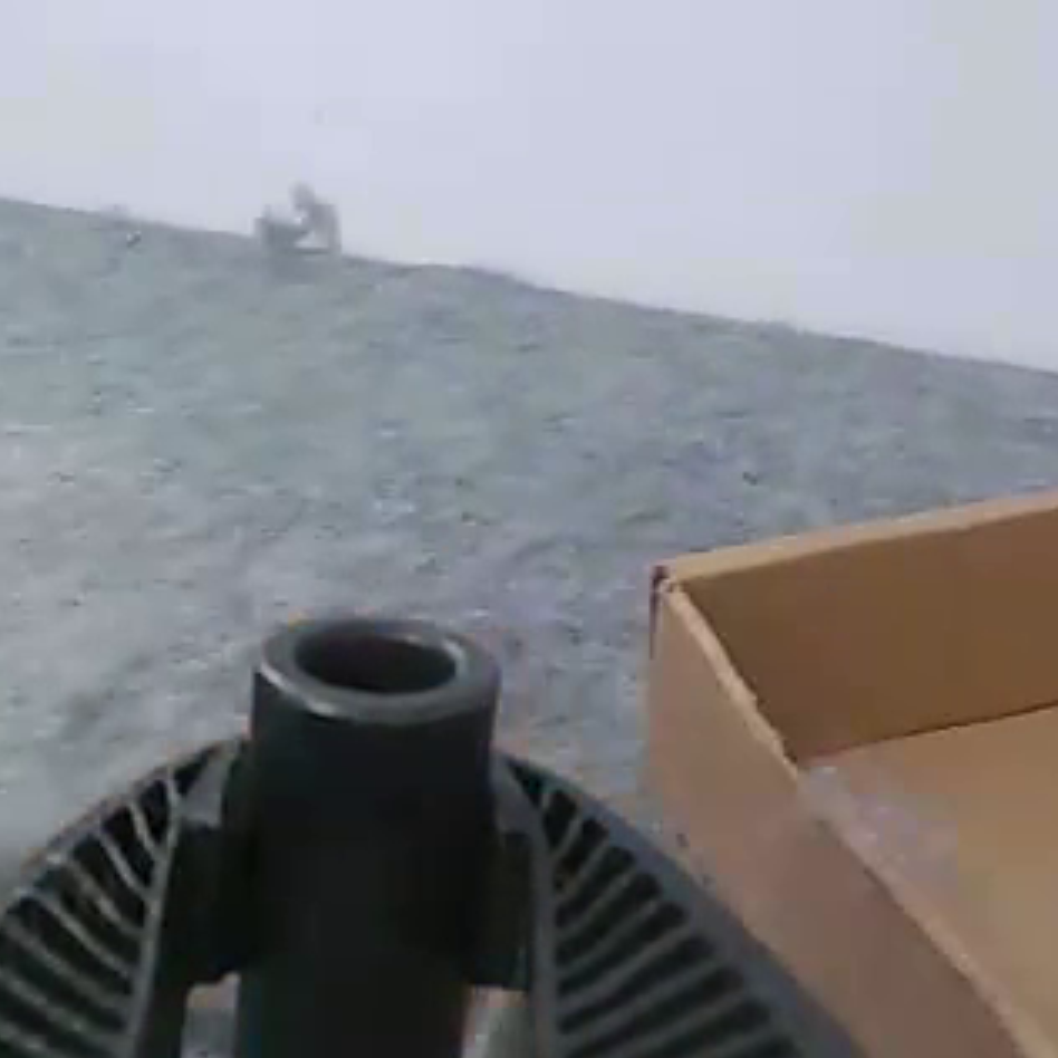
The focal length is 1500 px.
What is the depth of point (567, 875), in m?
0.105
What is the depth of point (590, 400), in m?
0.427
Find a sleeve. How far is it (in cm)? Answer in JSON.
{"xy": [356, 912], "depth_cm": 10.8}
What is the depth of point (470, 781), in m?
0.109
